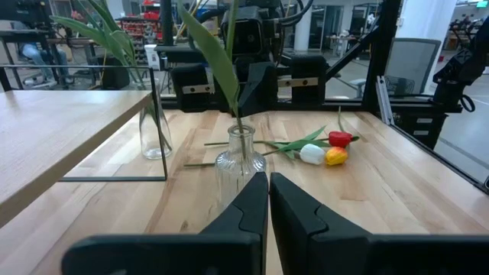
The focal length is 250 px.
Prompt: Give the lateral move that would center the gripper on the vase near <238, 165>.
Response: Left: 1.9 cm.

Prompt: how much left or right till im lined up with the white tulip
Response: Right: 10.6 cm.

Prompt: how much further forward from fingertips to the white tulip
Response: Around 30.3 cm.

